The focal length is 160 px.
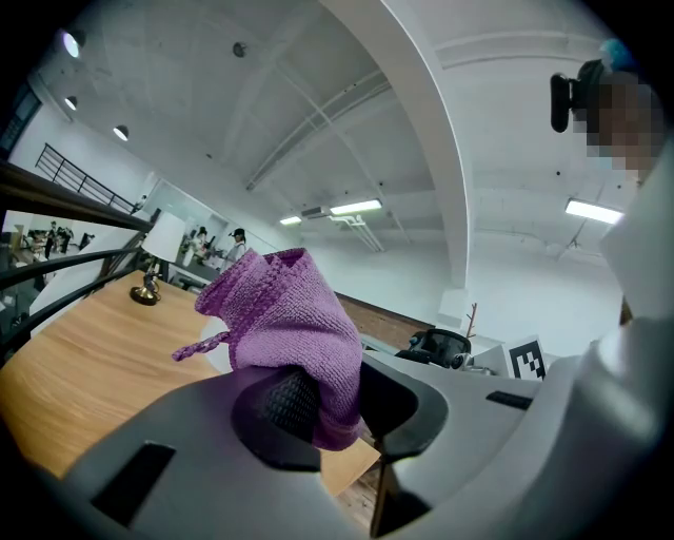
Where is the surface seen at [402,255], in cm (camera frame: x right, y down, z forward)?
(158.7, -38.6, 360.6)

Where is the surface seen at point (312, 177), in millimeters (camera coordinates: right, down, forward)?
(-576, -2283, 3499)

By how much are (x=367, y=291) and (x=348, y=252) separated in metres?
1.46

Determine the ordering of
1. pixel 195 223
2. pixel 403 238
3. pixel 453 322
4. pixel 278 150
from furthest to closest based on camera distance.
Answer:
pixel 195 223, pixel 403 238, pixel 278 150, pixel 453 322

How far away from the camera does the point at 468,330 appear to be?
154.2 cm

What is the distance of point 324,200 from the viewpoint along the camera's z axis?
164.73 inches

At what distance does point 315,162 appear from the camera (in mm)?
3013

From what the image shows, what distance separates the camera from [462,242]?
1.40 m

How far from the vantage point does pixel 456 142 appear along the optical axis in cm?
64.5

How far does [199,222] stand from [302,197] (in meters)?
4.02

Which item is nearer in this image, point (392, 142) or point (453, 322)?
point (392, 142)

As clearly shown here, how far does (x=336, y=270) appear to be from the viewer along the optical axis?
4773 mm

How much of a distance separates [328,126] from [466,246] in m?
2.56

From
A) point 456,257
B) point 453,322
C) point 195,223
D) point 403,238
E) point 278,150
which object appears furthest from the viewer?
point 195,223

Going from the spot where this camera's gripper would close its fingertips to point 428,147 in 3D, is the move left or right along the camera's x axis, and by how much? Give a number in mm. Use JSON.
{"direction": "right", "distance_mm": 570}

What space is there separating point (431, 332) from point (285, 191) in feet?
16.84

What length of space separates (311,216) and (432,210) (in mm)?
2795

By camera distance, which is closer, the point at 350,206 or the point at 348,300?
the point at 350,206

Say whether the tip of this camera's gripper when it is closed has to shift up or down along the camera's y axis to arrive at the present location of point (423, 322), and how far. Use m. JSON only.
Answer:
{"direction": "down", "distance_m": 0.928}

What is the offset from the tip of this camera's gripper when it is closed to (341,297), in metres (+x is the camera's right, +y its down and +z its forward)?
(0.146, 0.657, 4.186)

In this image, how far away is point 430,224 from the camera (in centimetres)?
294.8

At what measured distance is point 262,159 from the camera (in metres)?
3.48

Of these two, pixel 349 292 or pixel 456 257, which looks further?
pixel 349 292

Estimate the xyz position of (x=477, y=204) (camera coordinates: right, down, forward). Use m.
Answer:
(2.288, -1.100, 1.956)

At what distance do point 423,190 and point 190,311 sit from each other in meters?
3.31

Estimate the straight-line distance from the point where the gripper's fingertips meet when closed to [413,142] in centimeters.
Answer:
275.1

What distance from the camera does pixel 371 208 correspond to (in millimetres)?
2713
